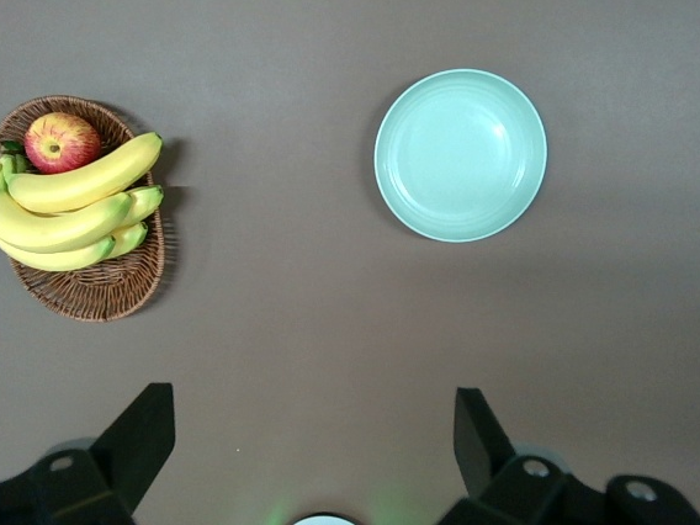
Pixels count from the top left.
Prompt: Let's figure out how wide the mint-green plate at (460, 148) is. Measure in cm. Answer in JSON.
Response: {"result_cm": 19.7}

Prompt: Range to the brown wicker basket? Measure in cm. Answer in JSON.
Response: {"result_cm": 61.9}

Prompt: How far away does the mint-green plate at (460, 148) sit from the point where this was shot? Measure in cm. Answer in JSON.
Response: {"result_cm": 56.8}

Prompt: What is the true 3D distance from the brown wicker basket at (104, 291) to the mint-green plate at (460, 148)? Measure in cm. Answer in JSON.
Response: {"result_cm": 48.7}

